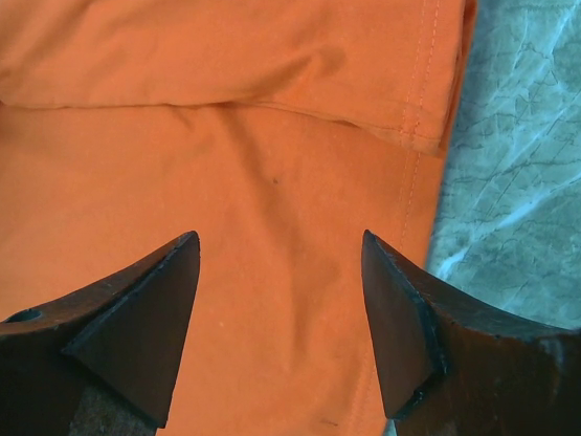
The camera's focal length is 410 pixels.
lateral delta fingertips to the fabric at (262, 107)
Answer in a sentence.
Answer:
In the left-right direction, the fabric is displaced from the claw by 1.3cm left.
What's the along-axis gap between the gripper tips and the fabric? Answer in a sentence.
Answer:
The fingertips would draw even with the fabric after a forward move of 10.5cm.
